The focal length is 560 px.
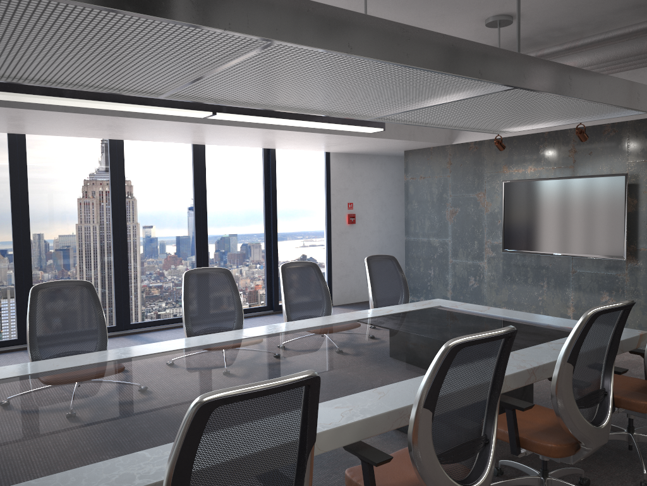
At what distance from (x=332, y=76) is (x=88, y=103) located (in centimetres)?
227

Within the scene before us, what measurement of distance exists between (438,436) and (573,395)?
2.78ft

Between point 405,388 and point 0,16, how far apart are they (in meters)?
2.26

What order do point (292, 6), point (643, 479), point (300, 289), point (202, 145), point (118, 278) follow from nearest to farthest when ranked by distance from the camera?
point (292, 6) < point (643, 479) < point (300, 289) < point (118, 278) < point (202, 145)

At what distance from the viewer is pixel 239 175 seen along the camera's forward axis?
27.5ft

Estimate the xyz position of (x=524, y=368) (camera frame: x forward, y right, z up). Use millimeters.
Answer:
(2984, 1072, -668)

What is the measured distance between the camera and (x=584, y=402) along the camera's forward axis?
2699 millimetres

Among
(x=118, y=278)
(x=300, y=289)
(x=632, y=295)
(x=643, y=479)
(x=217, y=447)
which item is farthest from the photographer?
(x=118, y=278)

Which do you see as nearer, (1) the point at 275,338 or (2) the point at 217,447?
(2) the point at 217,447

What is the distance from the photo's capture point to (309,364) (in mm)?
3153

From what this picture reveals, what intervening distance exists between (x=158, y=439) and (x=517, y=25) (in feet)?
9.36

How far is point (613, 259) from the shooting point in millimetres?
6290

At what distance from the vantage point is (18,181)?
665 cm

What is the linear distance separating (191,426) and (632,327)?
6.19 metres

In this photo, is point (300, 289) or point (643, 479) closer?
point (643, 479)

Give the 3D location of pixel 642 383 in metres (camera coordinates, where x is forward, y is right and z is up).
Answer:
(3.62, 2.06, -0.90)

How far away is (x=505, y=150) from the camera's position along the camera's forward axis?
7.52 meters

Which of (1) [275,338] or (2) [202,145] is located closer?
(1) [275,338]

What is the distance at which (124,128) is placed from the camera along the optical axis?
242 inches

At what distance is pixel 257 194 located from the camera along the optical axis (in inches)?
338

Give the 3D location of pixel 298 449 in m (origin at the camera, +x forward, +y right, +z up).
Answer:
(1.74, -0.08, -0.64)

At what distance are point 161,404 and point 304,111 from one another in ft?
7.42

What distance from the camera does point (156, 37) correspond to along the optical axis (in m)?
2.26
